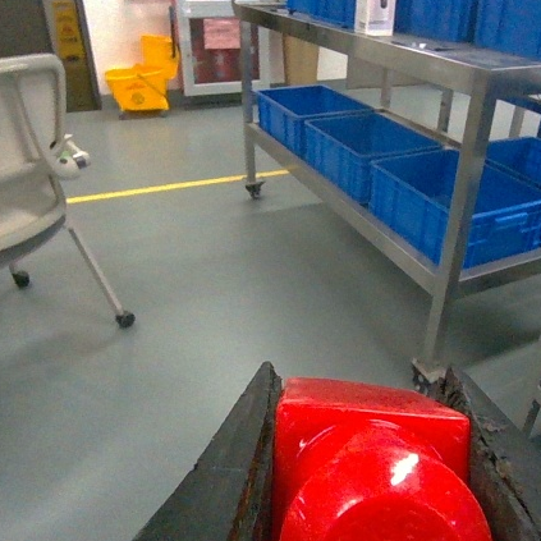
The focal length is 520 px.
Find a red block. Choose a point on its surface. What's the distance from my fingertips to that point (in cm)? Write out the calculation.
Where the fingertips would meet: at (353, 382), depth ≈ 10.1 cm
Red block: at (377, 476), depth ≈ 6.6 cm
Ahead = object depth − fingertip depth = 6.6 − 10.1 = -3.5 cm
Right of the fingertips ≈ 0.0 cm
Down from the fingertips ≈ 0.4 cm
Distance = √(ahead² + right² + down²) = √((-3.5)² + 0.0² + 0.4²) = 3.5 cm
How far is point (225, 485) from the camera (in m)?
0.065
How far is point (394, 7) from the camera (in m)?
1.574
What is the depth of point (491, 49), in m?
1.334
